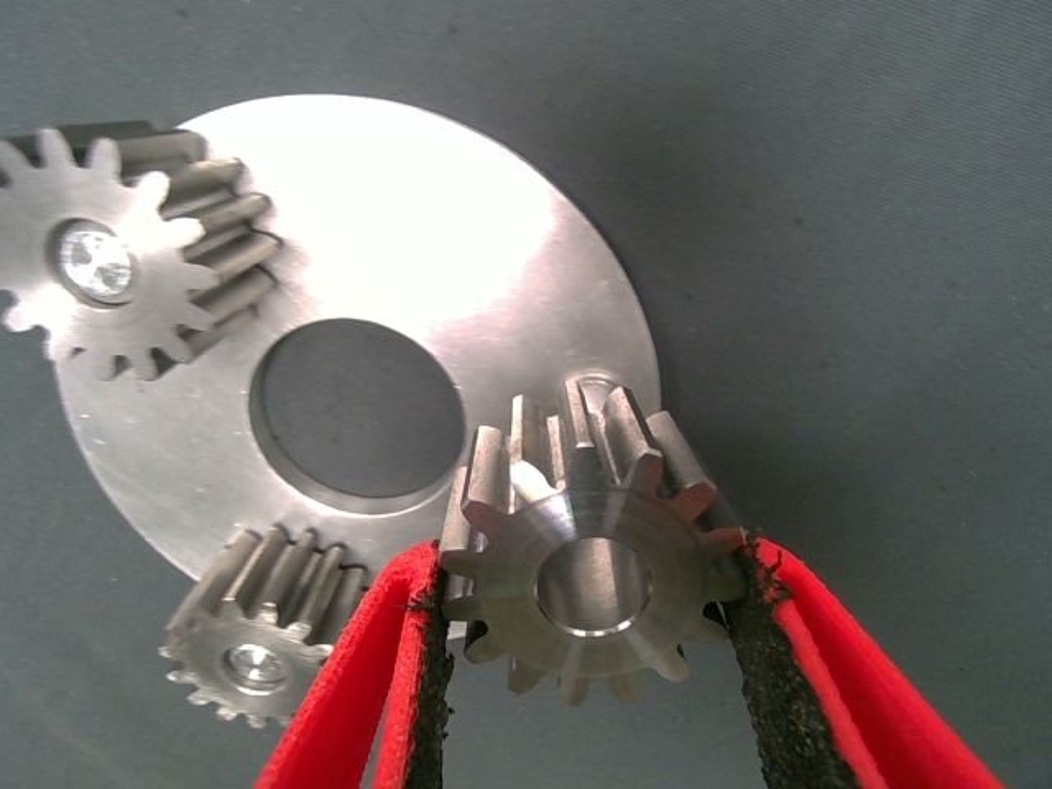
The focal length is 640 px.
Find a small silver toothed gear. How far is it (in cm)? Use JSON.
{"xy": [257, 625], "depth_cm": 13.7}
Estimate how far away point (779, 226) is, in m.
0.13
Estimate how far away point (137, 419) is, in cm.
14.5
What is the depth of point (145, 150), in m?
0.10
